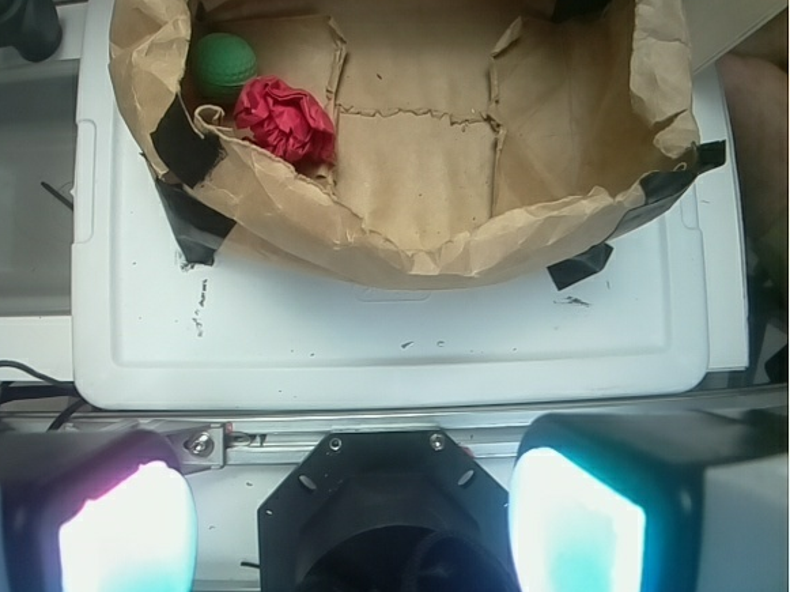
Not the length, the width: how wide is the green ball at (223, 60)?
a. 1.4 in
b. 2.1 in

a

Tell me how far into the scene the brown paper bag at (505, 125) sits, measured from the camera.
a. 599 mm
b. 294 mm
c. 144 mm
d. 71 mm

b

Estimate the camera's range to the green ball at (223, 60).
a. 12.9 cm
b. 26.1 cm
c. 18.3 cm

b

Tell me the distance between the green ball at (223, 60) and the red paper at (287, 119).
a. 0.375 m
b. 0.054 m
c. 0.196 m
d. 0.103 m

b

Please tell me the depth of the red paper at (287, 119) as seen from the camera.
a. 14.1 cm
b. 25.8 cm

b

